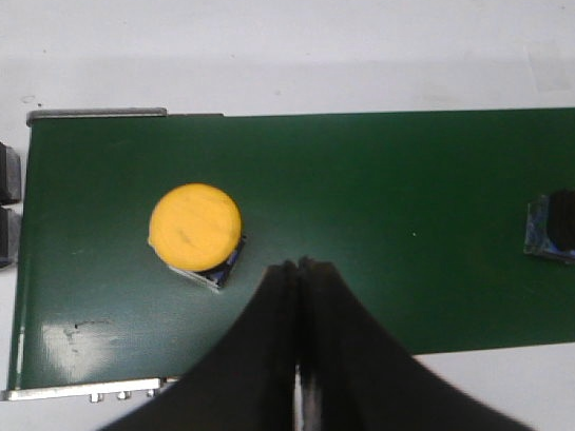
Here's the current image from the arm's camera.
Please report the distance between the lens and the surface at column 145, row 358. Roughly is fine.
28 centimetres
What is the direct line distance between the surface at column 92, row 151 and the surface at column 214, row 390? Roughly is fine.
26 centimetres
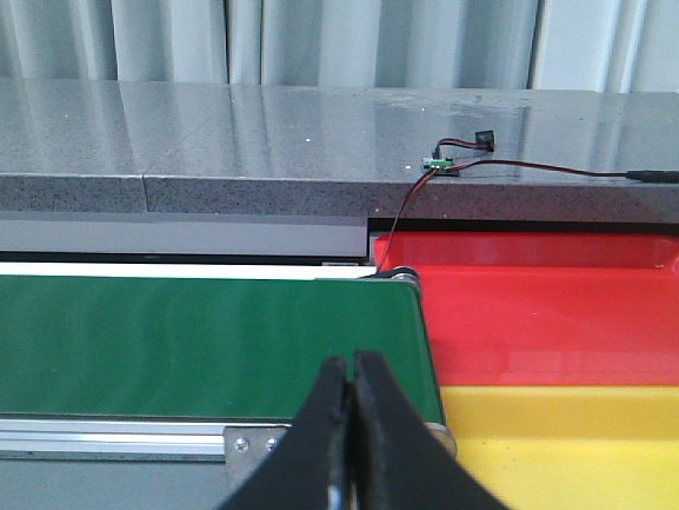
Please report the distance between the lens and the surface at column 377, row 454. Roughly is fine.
8 centimetres
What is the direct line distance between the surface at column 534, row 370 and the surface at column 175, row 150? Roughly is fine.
44 centimetres
